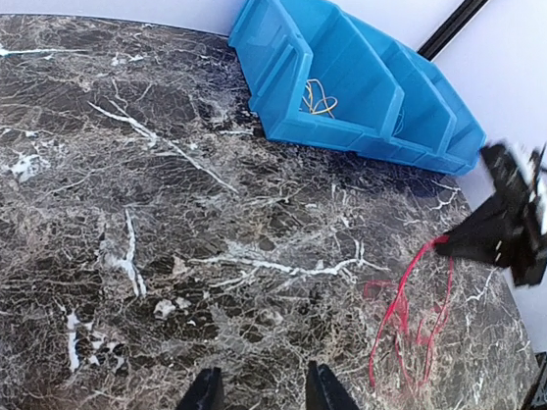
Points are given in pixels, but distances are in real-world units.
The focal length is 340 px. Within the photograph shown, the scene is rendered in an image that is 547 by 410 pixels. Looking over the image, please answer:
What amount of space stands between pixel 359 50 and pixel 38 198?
16.31 inches

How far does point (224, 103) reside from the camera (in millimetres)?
375

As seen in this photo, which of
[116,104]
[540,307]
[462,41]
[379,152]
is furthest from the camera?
[462,41]

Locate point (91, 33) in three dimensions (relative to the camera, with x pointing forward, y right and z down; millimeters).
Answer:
(327, -217, -206)

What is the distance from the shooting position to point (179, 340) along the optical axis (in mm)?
216

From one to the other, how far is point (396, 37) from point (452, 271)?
0.50 m

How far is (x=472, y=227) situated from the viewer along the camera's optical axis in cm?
26.9

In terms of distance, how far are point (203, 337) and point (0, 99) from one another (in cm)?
27.8

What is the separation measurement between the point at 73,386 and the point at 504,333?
590 mm

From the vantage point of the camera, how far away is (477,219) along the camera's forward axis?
269 mm

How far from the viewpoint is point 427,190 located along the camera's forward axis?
526 mm

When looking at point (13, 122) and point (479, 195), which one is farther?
point (479, 195)

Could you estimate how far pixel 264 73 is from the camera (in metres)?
0.36

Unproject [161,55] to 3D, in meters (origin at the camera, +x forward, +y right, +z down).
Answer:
(0.366, -0.135, -0.182)

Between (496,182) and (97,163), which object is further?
(97,163)

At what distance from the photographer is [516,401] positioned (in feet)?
1.23

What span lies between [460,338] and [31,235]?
0.48 metres

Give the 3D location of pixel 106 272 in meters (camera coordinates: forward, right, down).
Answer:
(0.214, -0.117, 0.048)

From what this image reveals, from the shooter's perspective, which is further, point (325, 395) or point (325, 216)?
point (325, 216)

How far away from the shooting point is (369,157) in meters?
0.47

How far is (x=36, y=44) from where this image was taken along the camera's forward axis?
0.28m

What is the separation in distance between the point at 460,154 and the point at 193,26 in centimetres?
53.4

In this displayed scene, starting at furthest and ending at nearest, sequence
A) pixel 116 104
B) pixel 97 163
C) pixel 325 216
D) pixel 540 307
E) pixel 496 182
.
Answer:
pixel 540 307
pixel 325 216
pixel 116 104
pixel 97 163
pixel 496 182
